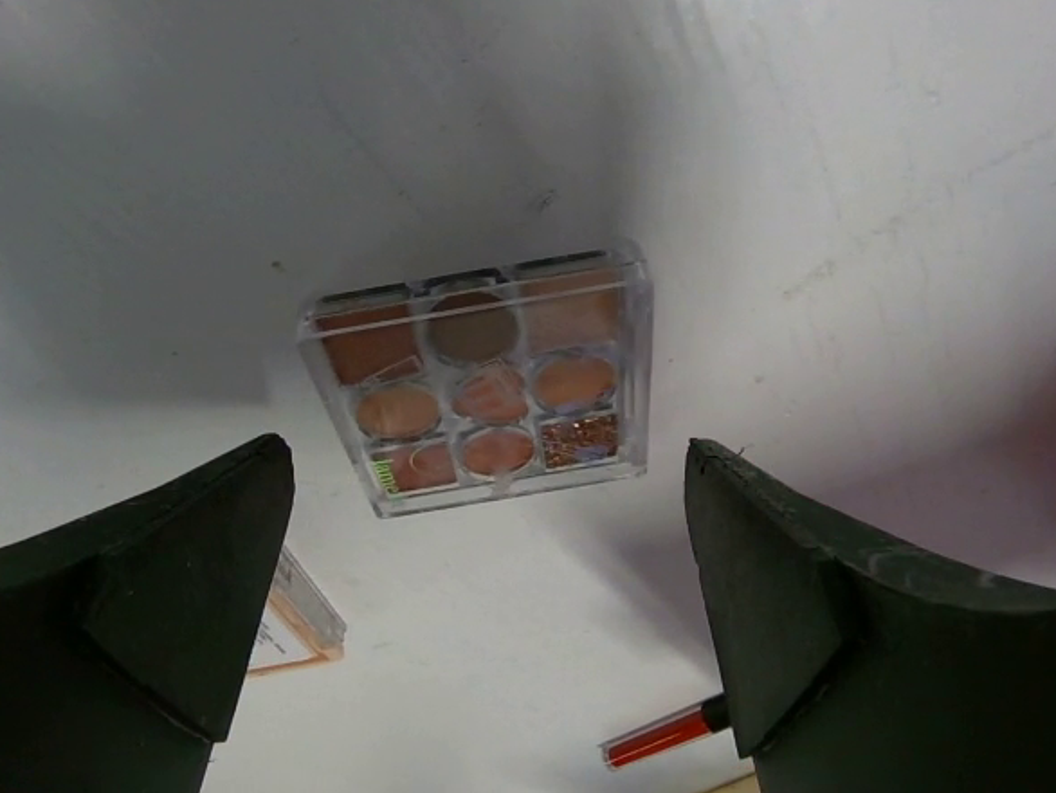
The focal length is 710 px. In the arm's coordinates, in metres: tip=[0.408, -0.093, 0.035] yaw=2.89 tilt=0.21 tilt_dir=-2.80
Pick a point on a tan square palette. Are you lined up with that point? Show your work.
Tan square palette: pixel (482, 384)
Where the gripper would land: (474, 389)
Offset right in the picture ≈ 0.003 m
Offset up in the picture ≈ 0.002 m
Picture right, in the arm's axes = (cos(yaw), sin(yaw)) = (cos(2.89), sin(2.89)) = (-0.969, 0.249)
Picture up, in the arm's axes = (-sin(yaw), cos(yaw)) = (-0.249, -0.969)
Move = offset right × picture right + offset up × picture up = 0.003 × (-0.969, 0.249) + 0.002 × (-0.249, -0.969) = (-0.003, -0.001) m
New position = tip + move = (0.408, -0.093) + (-0.003, -0.001) = (0.405, -0.094) m
Length of the move = √((-0.003)² + (-0.001)²) = 0.003 m
Lined up (within 0.02 m)? 0.003 < 0.02, so yes
